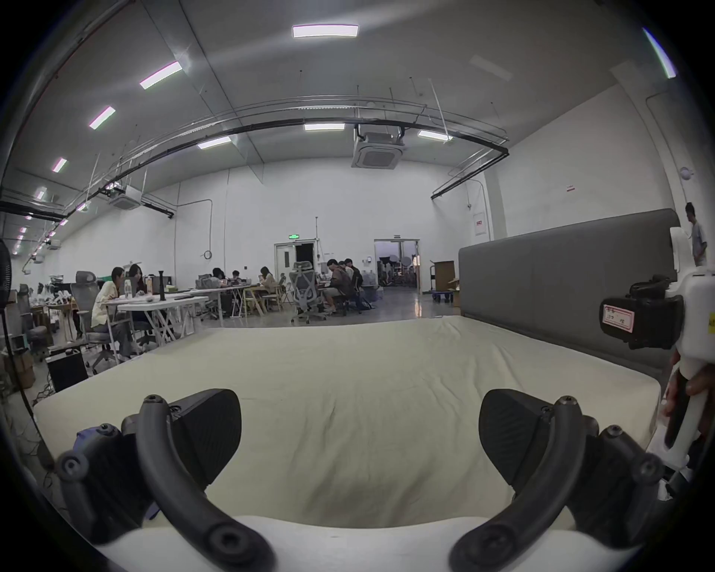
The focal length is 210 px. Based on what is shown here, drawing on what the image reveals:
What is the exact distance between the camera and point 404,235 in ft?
24.15

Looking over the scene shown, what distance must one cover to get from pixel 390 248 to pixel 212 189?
720.7 centimetres

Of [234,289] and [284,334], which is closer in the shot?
[284,334]

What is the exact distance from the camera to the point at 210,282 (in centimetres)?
397.2

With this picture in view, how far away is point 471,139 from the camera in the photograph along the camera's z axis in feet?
11.15

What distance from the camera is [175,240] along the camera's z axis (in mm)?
6149

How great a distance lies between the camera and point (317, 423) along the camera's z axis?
42.0cm

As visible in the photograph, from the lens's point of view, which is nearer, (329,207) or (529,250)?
(529,250)

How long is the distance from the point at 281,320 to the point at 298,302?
70.5 centimetres

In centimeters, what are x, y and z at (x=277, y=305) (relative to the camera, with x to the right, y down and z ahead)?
(-214.3, 51.5, 541.7)

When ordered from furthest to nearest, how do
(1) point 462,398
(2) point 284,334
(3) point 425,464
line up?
(2) point 284,334, (1) point 462,398, (3) point 425,464

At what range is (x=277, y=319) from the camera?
13.842ft

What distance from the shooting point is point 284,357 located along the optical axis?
854mm

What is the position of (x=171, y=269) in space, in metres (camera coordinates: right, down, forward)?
(-7.271, -0.688, 6.143)

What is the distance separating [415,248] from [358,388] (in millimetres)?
7472

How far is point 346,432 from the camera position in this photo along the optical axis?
391mm

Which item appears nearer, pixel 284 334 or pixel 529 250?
pixel 529 250

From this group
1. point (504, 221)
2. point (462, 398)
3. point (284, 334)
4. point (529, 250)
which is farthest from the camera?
point (504, 221)

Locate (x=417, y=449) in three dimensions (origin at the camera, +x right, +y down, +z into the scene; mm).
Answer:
(114, 313, 319)

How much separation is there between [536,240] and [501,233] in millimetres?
7195

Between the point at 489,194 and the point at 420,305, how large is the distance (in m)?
4.95

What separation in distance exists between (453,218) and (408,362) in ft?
26.97

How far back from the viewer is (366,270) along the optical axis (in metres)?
7.25
